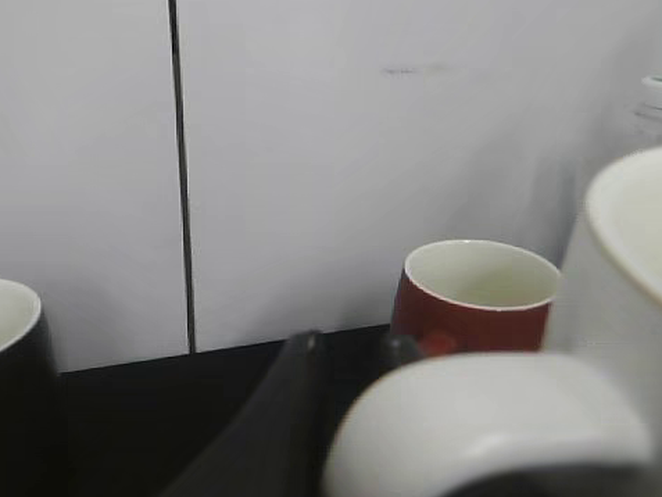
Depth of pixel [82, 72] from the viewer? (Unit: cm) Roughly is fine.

About 34 cm

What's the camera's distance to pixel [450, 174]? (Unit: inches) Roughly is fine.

About 17 in

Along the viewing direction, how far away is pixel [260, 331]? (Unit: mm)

About 422 mm

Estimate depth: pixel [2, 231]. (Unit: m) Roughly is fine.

About 0.36 m

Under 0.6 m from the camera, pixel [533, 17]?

Yep

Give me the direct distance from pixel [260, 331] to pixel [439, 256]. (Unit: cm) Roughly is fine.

About 13 cm

